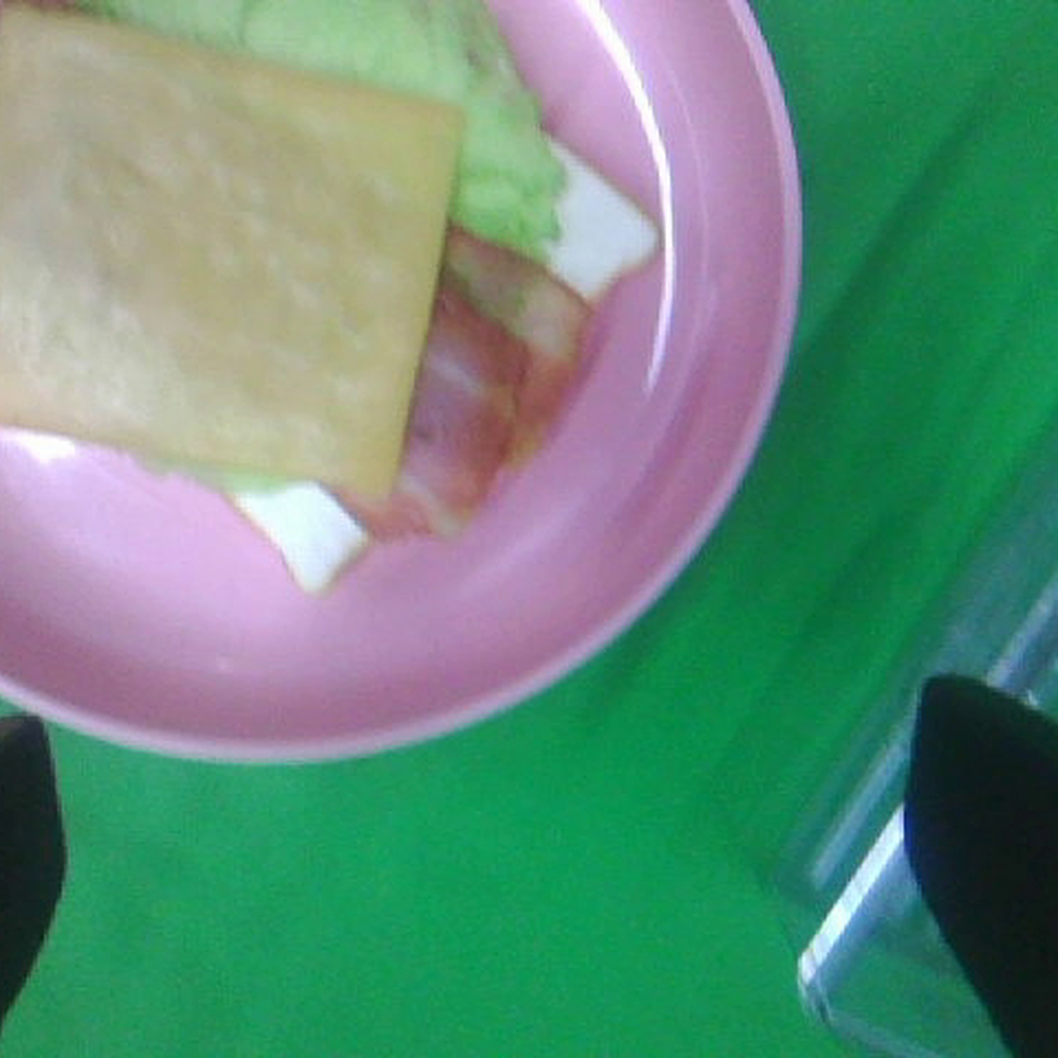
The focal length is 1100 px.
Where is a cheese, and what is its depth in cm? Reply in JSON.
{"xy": [206, 241], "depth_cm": 22.3}
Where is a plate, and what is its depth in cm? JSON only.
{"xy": [89, 585], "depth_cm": 24.3}
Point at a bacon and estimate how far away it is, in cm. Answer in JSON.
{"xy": [499, 362], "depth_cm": 22.3}
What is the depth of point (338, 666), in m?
0.246
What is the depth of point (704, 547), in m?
0.264
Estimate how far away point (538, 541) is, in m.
0.250
